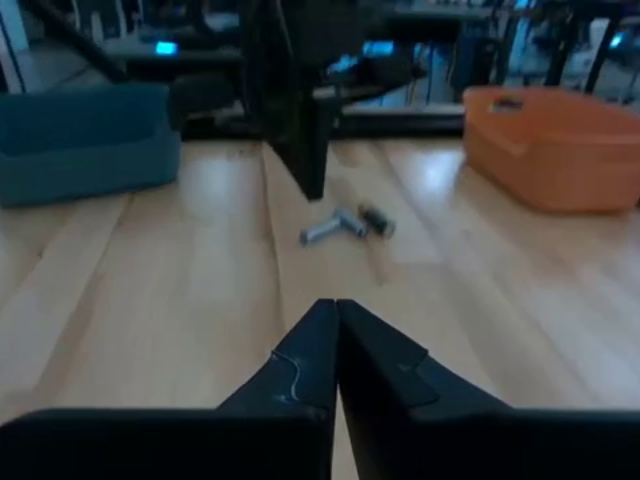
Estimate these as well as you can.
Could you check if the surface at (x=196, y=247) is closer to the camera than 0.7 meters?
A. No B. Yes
B

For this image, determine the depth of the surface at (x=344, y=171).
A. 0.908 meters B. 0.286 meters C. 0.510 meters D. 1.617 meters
C

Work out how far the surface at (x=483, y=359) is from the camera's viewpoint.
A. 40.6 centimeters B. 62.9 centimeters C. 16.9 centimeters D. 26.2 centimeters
D

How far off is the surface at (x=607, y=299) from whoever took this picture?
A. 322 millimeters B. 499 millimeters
A

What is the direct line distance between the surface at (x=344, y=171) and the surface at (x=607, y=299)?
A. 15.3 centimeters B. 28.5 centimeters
B

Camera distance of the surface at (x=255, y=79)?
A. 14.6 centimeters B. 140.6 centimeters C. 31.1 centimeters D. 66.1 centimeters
C

